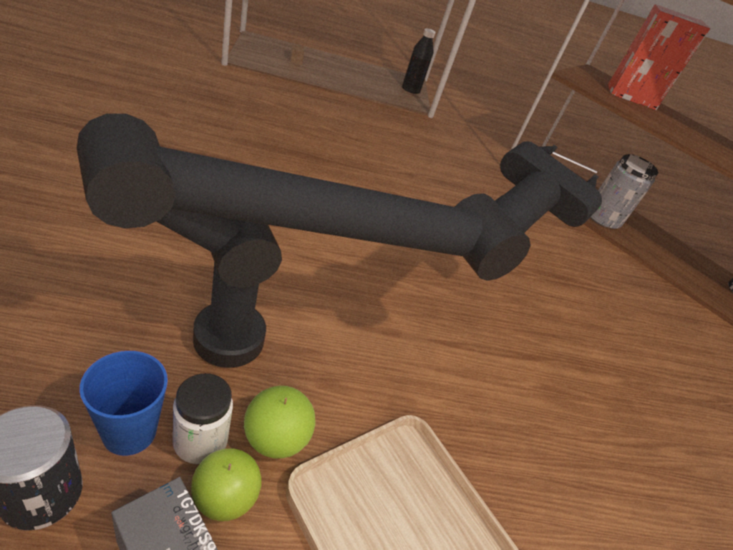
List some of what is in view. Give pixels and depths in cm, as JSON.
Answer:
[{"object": "can", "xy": [37, 468], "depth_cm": 44.5}]

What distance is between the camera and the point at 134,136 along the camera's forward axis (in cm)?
46.2

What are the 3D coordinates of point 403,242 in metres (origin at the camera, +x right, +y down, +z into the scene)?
(0.041, -0.036, 0.578)

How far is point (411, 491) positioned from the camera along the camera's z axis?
630 millimetres

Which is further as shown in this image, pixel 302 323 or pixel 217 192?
pixel 302 323

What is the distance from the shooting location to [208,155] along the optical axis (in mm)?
1030

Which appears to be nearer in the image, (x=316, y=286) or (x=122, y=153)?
(x=122, y=153)

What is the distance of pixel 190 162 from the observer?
0.479 m

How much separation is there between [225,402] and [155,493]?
0.104 metres

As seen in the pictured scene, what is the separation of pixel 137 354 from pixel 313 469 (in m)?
0.241

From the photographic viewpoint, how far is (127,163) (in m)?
0.434

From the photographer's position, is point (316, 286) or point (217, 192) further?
point (316, 286)

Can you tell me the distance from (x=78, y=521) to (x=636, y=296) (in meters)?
1.006

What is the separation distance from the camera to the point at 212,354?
0.672 meters

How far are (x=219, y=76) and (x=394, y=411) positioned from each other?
0.963 m

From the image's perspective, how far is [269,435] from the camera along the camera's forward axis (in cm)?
57.3

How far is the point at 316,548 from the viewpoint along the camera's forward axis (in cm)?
54.3

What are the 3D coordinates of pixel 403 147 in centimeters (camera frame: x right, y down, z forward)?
(8.8, -30.5, 125.5)
